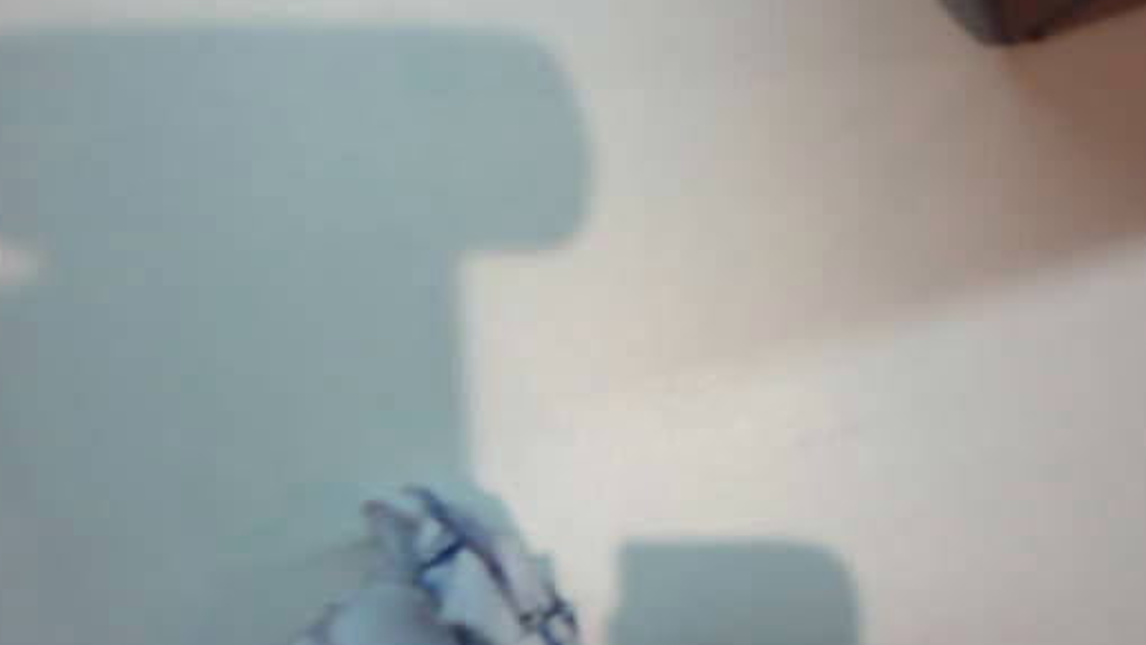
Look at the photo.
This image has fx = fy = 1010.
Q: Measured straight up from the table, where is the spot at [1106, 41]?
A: Its height is 0.0 in.
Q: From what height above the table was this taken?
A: The camera is at 5.3 in.
